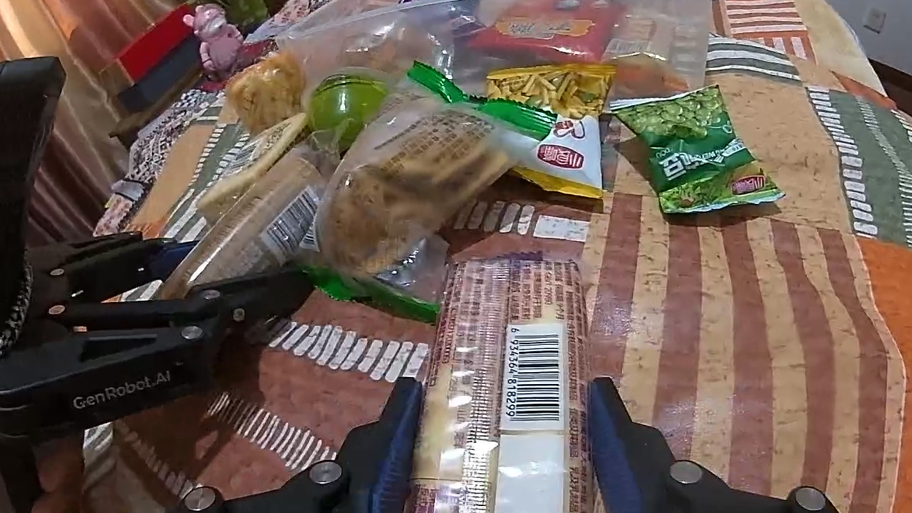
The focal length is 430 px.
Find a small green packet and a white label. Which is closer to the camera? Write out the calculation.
Small green packet: pixel (702, 167), depth ≈ 15.9 cm
White label: pixel (534, 385), depth ≈ 10.4 cm
Compare the depths: 10.4 < 15.9
Closer: white label
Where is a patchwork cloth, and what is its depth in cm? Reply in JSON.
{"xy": [842, 338], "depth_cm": 11.2}
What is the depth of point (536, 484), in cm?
8.8
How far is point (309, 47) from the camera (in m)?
0.215
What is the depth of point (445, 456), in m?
0.095
